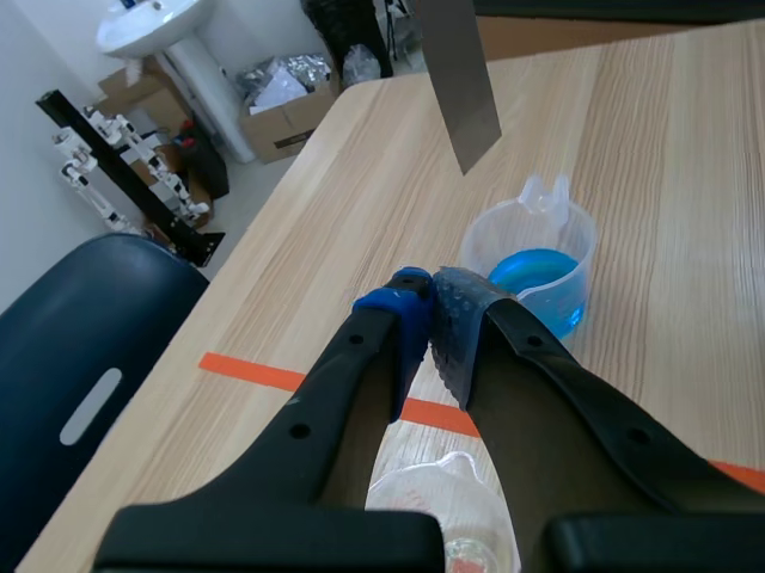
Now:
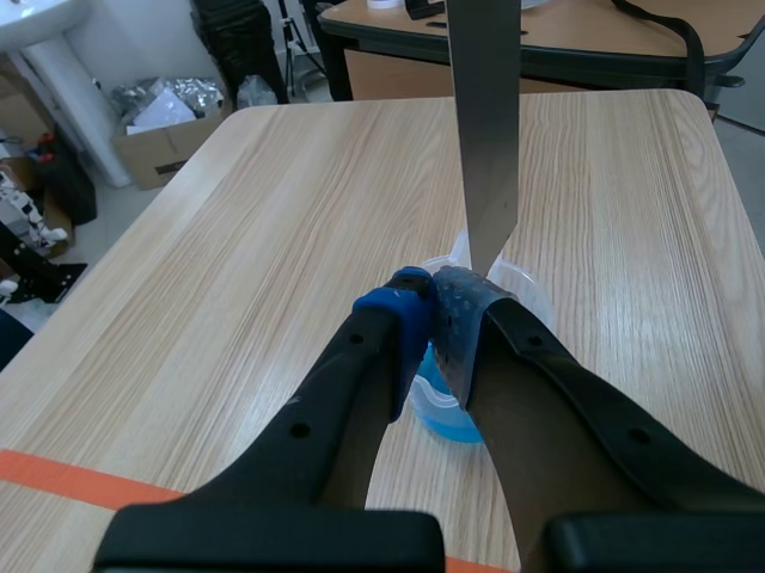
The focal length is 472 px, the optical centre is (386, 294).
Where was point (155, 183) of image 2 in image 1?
[275, 156]
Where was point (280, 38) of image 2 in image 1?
[380, 4]
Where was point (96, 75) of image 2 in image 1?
[222, 63]
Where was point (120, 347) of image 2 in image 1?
[274, 284]
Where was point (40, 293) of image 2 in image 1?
[191, 258]
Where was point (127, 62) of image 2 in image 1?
[246, 48]
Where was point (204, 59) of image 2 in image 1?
[312, 35]
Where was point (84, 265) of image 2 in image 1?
[222, 234]
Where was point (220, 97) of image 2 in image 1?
[328, 70]
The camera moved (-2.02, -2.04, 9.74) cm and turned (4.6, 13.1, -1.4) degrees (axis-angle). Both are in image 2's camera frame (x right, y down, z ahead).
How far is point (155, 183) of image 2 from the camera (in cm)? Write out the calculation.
In image 1: (275, 156)
Lens distortion: small
Corrected for the turn = (275, 156) rotated by (-4.6, -13.1, 1.4) degrees = (160, 183)
Shift in x = 160 - 155 = 5 px, too small to triangulate
Estimated depth ≈ 212.2 cm
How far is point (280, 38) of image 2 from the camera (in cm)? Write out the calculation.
In image 1: (380, 4)
Lens distortion: small
Corrected for the turn = (380, 4) rotated by (-4.6, -13.1, 1.4) degrees = (279, 46)
Shift in y = 46 - 38 = 8 px, too small to triangulate
Estimated depth ≈ 240.2 cm
